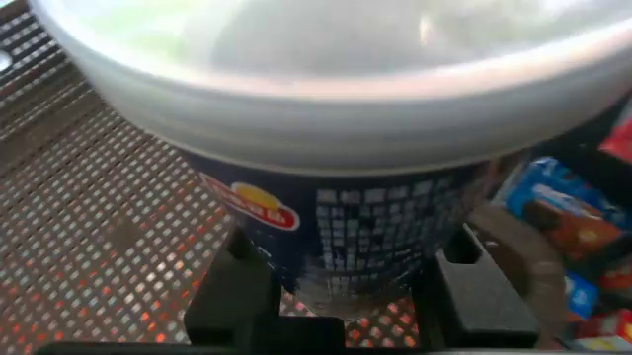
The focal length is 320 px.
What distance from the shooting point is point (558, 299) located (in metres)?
0.170

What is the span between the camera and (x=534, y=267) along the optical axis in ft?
0.590

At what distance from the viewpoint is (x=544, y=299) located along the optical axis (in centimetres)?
17.3

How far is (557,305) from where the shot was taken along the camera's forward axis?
170 millimetres

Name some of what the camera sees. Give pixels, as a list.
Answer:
- dark blue can (355, 228)

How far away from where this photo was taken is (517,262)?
186 mm

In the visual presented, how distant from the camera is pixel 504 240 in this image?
7.42 inches
